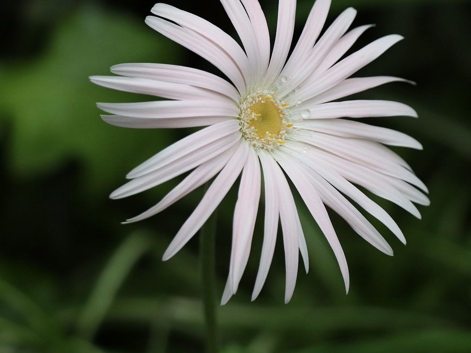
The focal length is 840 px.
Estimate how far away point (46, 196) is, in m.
0.333
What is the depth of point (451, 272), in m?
0.324
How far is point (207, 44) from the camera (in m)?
0.182
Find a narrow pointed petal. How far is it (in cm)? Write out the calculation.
Position in the image: (245, 217)
Edge pixels: (234, 292), (253, 149)
Span in pixels = √((253 - 234)² + (292 - 149)²) = 144 px
Physical span ≈ 3.0 cm
Depth = focal length × physical span / span in pixels = 840 × 3.0 / 144 = 17.5 cm
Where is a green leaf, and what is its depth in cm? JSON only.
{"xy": [63, 102], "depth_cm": 30.1}
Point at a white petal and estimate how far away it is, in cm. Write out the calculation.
Position in the image: (287, 227)
Edge pixels: (276, 162), (288, 301)
Span in pixels = √((288 - 276)² + (301 - 162)²) = 140 px
Physical span ≈ 3.0 cm
Depth = focal length × physical span / span in pixels = 840 × 3.0 / 140 = 18.0 cm
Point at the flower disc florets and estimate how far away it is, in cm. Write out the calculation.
Position in the image: (263, 120)
Edge pixels: (254, 90), (272, 148)
Span in pixels = √((272 - 254)² + (148 - 90)²) = 61 px
Physical span ≈ 1.5 cm
Depth = focal length × physical span / span in pixels = 840 × 1.5 / 61 = 20.7 cm
